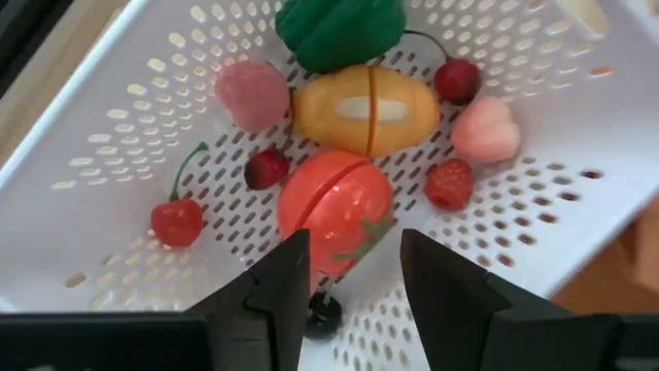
Poking the raspberry so it moves away from the image's vertical centre line: right or left side?
left
Seen from the camera, in which direction would pushing the raspberry sideways never bring it nearer to the green pepper located at [340, 32]: left or right?
right
